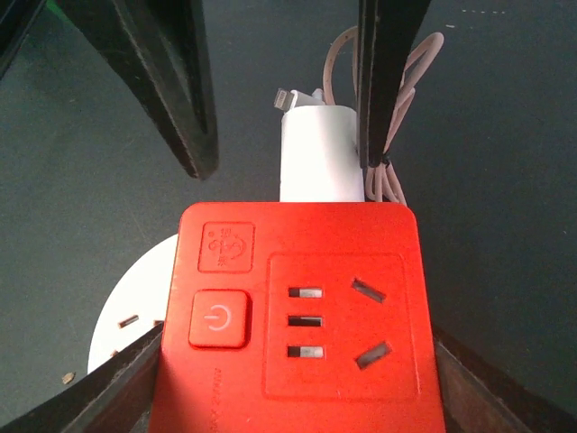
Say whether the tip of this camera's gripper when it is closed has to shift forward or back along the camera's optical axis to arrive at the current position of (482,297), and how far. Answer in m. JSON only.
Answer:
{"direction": "forward", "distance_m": 0.067}

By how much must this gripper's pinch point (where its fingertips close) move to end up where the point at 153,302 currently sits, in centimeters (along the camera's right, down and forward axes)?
(-5.5, 0.1, 4.4)

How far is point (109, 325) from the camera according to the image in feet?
0.449

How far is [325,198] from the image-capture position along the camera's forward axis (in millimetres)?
102

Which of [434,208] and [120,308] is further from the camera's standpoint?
[434,208]

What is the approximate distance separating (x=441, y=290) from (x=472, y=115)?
11.1 centimetres

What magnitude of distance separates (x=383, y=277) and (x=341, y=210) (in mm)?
18

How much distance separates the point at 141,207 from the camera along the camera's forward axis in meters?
0.192

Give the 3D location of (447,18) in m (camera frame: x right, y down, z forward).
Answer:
(0.115, -0.141, 0.247)

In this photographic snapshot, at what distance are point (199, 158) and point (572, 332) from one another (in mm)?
173

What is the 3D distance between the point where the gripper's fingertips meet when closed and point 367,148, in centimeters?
5.6

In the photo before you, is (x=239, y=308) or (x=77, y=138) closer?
(x=239, y=308)

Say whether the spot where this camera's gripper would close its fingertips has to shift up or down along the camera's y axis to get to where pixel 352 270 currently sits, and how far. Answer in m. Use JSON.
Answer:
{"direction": "up", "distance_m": 0.022}

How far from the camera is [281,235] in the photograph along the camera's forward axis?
8.3 centimetres

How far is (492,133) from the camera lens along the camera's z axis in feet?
0.664

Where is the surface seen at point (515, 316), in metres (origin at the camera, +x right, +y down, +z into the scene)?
(0.104, 0.045, 0.158)

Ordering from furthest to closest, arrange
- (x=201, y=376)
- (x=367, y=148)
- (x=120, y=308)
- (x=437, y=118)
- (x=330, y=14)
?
(x=330, y=14) → (x=437, y=118) → (x=120, y=308) → (x=367, y=148) → (x=201, y=376)

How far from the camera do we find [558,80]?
0.217m

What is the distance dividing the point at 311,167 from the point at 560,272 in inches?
5.60

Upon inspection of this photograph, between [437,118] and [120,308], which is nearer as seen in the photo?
[120,308]

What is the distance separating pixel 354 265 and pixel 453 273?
112mm

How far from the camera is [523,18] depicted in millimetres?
243

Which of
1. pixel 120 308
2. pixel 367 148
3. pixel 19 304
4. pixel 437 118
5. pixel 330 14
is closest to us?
pixel 367 148

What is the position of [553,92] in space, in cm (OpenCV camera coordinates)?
(16.4, -7.7, 21.3)

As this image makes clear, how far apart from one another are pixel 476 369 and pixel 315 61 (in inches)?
8.49

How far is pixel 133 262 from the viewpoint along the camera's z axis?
0.178 meters

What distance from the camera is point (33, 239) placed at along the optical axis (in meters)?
0.187
